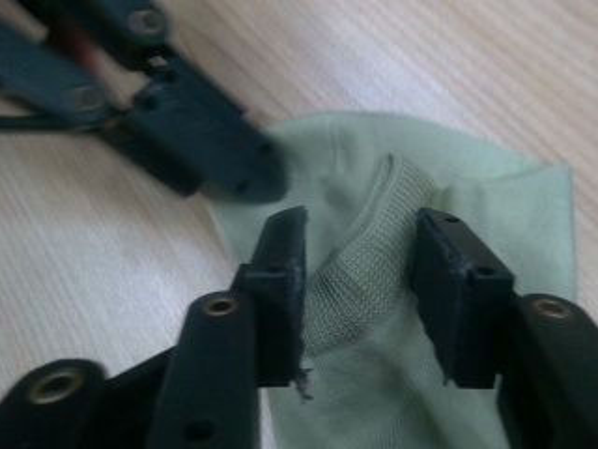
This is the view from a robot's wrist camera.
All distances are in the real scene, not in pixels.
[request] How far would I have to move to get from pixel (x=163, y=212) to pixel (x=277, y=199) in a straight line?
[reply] Around 50 mm
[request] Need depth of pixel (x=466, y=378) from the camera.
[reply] Around 69 mm
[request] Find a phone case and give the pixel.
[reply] This image doesn't seem to have a phone case in it.
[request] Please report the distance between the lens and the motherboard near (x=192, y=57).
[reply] I don't see any motherboard in this image.
